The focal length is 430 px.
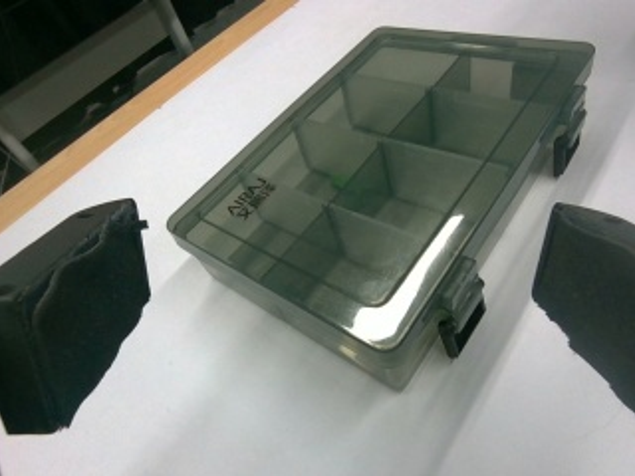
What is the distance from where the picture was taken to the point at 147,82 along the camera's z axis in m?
2.054

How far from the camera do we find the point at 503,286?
0.647 ft

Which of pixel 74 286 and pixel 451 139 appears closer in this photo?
pixel 74 286

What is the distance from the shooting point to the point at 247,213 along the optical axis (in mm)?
206

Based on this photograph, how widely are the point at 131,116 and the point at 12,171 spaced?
5.357 feet

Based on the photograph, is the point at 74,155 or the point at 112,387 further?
the point at 74,155

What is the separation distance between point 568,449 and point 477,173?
0.356ft

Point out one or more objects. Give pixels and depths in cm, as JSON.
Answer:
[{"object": "box", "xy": [385, 199], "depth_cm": 24.4}]

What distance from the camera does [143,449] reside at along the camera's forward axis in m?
0.189

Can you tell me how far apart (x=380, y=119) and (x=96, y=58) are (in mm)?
1687

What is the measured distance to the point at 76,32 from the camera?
1.575m

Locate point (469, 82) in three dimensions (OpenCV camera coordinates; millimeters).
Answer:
(96, -98, 273)

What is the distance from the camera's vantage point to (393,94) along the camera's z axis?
258mm

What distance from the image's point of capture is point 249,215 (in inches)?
8.08

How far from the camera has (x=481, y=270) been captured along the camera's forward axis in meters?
0.205

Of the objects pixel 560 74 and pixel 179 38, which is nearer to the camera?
pixel 560 74

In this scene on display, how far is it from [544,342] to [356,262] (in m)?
0.084

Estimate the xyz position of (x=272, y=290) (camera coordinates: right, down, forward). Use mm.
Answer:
(-18, 21, 173)
